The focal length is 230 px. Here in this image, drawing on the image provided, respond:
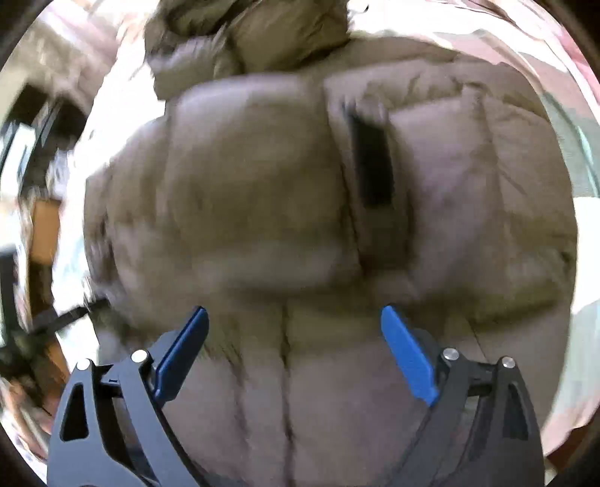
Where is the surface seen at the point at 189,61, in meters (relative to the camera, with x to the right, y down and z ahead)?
(-0.148, -0.253, 0.215)

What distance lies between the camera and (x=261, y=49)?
0.639ft

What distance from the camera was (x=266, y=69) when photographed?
0.705 ft

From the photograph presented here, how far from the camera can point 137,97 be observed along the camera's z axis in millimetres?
386

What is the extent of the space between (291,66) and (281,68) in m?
0.013

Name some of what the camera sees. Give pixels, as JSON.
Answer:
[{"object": "jacket", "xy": [262, 187]}, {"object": "dark vertical pocket slit", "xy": [371, 160]}]

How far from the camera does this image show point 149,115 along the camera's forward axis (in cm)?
34.3

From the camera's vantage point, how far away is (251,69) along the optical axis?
0.211 metres

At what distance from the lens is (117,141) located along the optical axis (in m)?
0.378

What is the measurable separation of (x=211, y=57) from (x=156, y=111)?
0.712 ft

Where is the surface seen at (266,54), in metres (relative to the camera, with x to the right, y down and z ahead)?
(-0.037, -0.225, 0.200)

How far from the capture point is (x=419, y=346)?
0.075 metres

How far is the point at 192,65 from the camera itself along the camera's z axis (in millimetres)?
216
